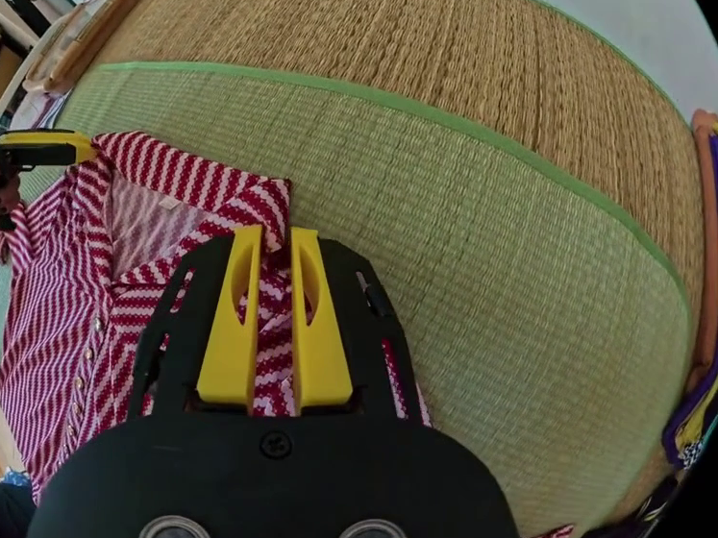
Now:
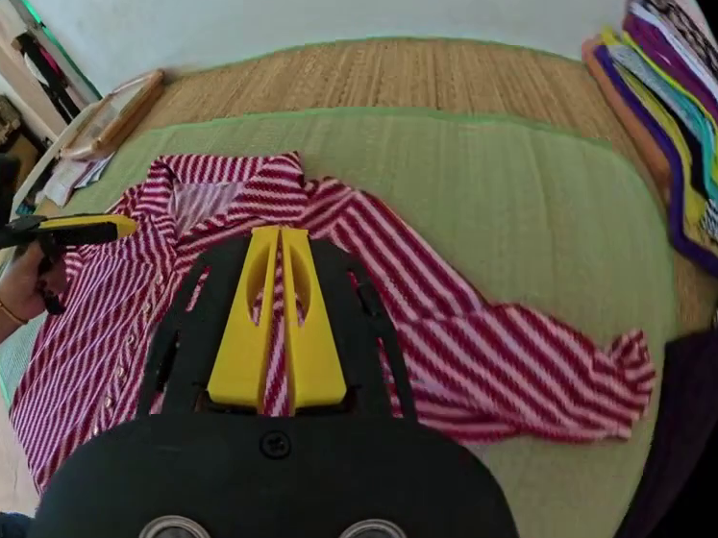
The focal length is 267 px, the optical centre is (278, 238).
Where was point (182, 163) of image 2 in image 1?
[121, 147]
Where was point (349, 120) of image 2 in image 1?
[384, 118]
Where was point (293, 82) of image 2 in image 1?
[305, 11]
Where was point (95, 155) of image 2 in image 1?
[52, 93]
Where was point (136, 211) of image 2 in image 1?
[73, 206]
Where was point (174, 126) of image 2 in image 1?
[133, 62]
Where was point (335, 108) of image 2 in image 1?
[366, 82]
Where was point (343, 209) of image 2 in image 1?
hidden
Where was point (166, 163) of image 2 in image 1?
[103, 147]
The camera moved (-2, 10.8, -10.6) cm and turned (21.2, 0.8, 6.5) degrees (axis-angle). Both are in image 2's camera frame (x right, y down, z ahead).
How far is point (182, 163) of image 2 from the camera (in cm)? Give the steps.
Same point in image 1: (121, 147)
Lens distortion: too large to triangulate
Depth by eye ~ 31.7 cm
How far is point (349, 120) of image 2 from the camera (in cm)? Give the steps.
Same point in image 1: (384, 118)
Lens distortion: too large to triangulate
Depth by eye ~ 27.5 cm
